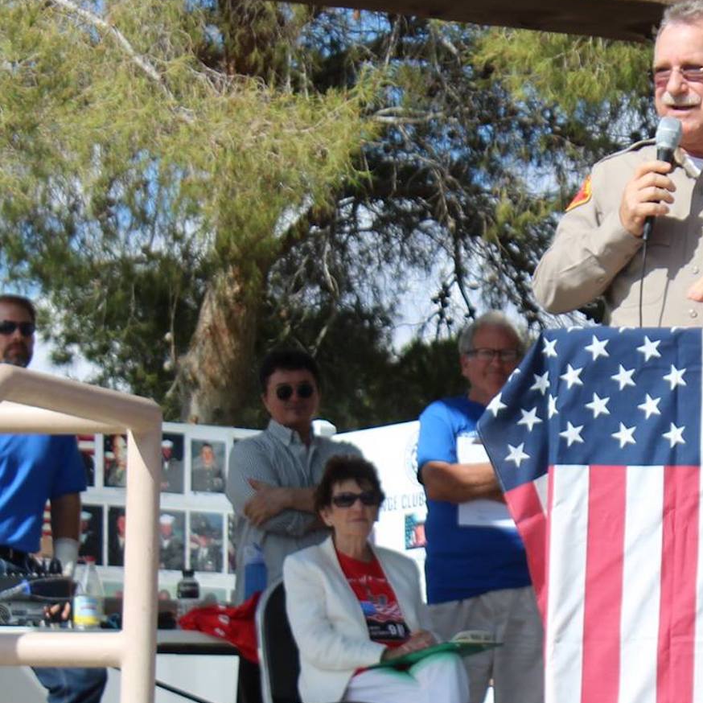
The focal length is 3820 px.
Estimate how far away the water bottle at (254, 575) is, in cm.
1343.1
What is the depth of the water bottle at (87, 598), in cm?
960.9
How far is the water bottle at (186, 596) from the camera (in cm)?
1769.0
